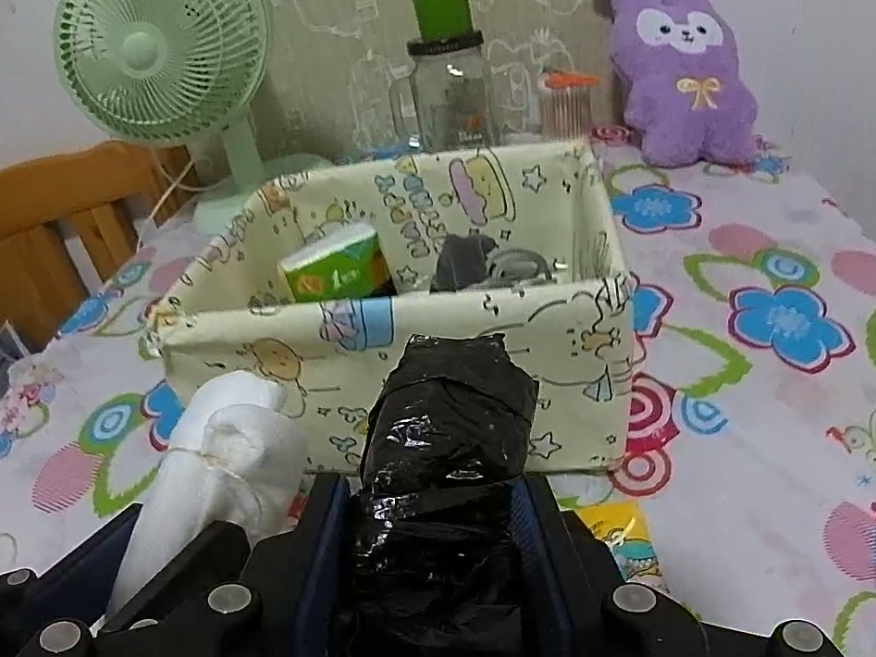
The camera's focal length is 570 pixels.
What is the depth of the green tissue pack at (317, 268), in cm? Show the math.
Actual span ≈ 5.4 cm
Edge pixels: (279, 276), (383, 256)
Span in pixels = sqrt((383 - 279)^2 + (276 - 256)^2) = 106 px
Distance from the camera = focal length * actual span / span in pixels = 570 * 5.4 / 106 = 29.0 cm
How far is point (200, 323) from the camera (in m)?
0.209
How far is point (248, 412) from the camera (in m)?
0.145
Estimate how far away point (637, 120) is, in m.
0.492
